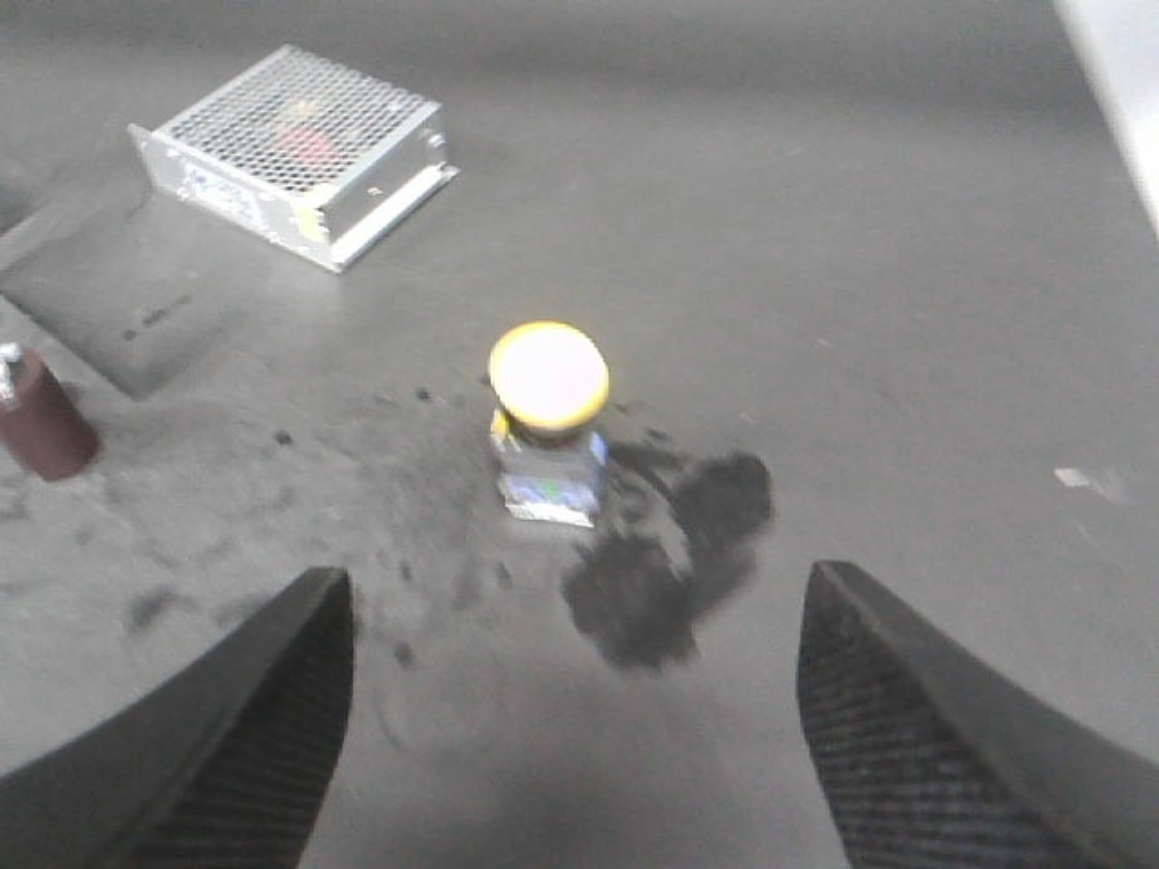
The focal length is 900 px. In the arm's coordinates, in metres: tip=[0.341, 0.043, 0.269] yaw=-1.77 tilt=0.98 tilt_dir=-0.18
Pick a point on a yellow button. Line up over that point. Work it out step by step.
Yellow button: at (549, 372)
Going straight down, the gripper lands at: (571, 864)
Gap right in the picture ≈ -0.010 m
Gap up in the picture ≈ 0.141 m
Picture right, in the arm's axes = (cos(yaw), sin(yaw)) = (cos(-1.77), sin(-1.77)) = (-0.198, -0.980)
Picture up, in the arm's axes = (-sin(yaw), cos(yaw)) = (0.980, -0.198)
Move = gap right × picture right + gap up × picture up = -0.010 × (-0.198, -0.980) + 0.141 × (0.980, -0.198) = (0.140, -0.018) m
New position = tip + move = (0.341, 0.043) + (0.140, -0.018) = (0.481, 0.025) m
Distance to move = √(0.140² + (-0.018)²) = 0.141 m
Lined up already (within 0.02 m)? 0.141 ≥ 0.02, so no
